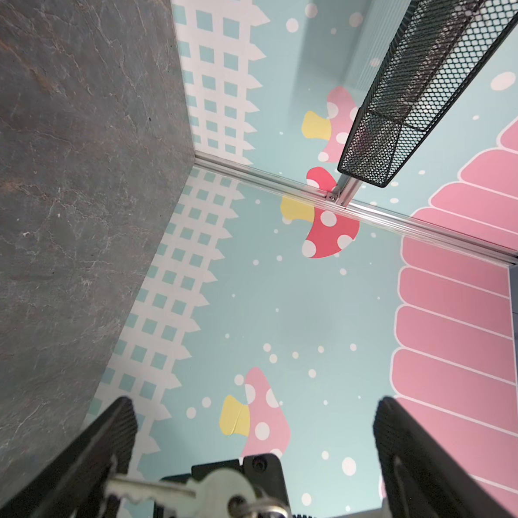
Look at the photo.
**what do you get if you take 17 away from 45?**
28

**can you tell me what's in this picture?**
a gripper's dark fingers and a blurry key are at the bottom, in front of light blue panels decorated with mushrooms, a white fence and pink shapes, with a black mesh basket and a dark grey marbled surface nearby.

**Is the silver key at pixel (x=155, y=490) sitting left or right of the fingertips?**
left

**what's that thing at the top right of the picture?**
it's a black wire mesh basket.

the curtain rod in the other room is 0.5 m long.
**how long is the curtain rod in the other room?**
0.5 m

